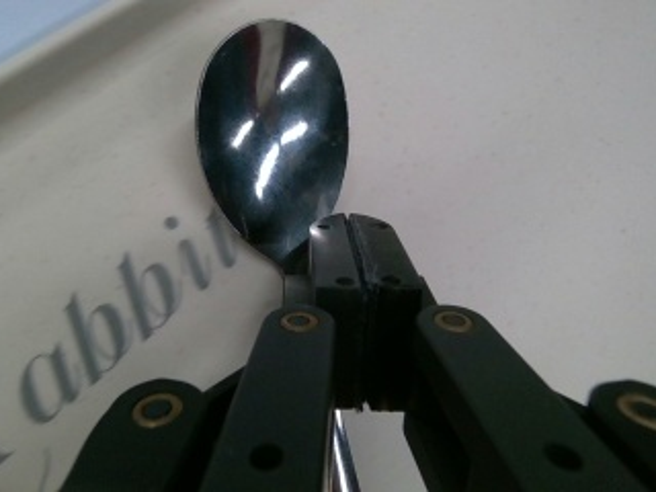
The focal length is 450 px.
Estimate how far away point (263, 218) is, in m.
0.09
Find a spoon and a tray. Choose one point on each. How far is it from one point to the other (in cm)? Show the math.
Spoon: at (271, 132), depth ≈ 8.9 cm
Tray: at (587, 154), depth ≈ 14.3 cm
Gap across the image ≈ 9.8 cm
Depth gap = 14.3 − 8.9 = 5.4 cm
Distance = √(gap across the image² + depth gap²) = √(9.8² + 5.4²) = 11.2 cm
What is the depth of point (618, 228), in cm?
14.4
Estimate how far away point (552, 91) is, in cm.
14.0
